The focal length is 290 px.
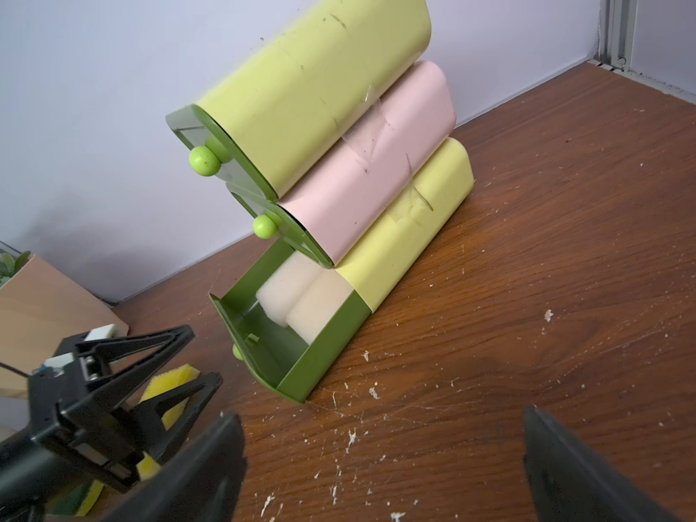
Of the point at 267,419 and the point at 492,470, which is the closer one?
the point at 492,470

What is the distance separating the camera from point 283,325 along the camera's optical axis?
0.378 meters

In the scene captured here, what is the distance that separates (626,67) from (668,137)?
237 millimetres

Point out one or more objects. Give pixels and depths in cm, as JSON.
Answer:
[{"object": "pulled-out drawer", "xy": [304, 361], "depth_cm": 27.8}]

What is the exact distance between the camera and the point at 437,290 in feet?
1.016

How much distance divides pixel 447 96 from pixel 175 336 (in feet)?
1.137

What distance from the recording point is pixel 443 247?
0.347 m

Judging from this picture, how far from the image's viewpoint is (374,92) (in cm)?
24.3

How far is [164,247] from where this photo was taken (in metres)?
0.680

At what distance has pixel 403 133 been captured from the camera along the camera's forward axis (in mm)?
265

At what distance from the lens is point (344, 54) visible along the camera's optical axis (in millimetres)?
222

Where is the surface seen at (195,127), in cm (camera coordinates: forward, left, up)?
(22.0, 10.9, 9.0)

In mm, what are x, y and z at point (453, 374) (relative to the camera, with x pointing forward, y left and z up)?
(245, -92, -91)

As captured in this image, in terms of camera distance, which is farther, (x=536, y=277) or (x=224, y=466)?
(x=536, y=277)

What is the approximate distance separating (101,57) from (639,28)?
798 millimetres

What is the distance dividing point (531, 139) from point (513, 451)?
1.225ft

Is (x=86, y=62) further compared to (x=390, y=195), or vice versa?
(x=86, y=62)

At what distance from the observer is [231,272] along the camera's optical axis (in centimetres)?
60.5
